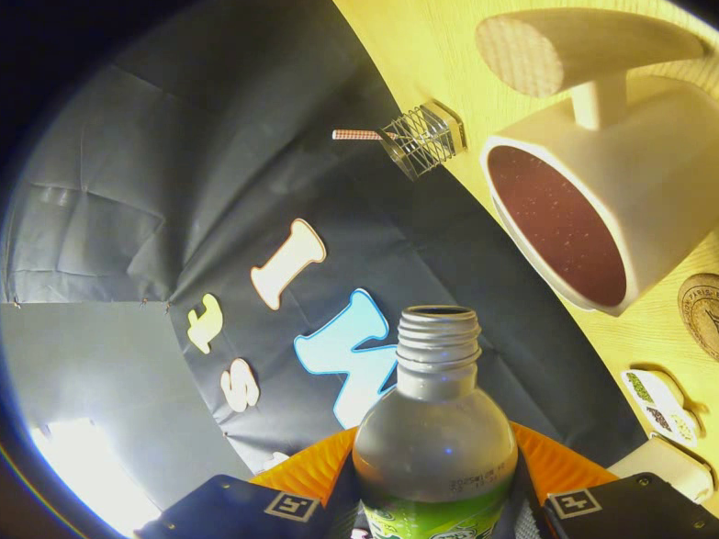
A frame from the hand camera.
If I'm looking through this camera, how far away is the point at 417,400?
From the lens, the point at 417,400 is about 91 millimetres away.
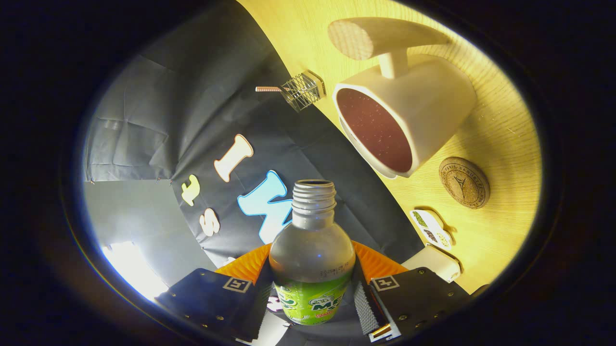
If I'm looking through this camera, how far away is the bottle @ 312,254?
From the lens, the bottle @ 312,254 is about 88 millimetres away.
